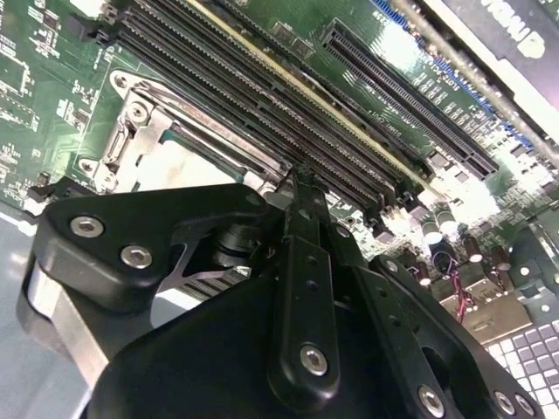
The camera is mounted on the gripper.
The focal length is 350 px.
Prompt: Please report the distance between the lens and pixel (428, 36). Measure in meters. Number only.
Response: 0.062

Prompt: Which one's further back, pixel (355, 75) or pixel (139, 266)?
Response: pixel (355, 75)

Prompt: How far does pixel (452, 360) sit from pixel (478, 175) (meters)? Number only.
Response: 0.085

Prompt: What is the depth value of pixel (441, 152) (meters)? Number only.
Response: 0.149

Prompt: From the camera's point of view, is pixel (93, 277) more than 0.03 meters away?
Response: yes

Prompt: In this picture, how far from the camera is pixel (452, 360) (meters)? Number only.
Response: 0.090

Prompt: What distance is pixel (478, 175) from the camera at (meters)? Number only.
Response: 0.144

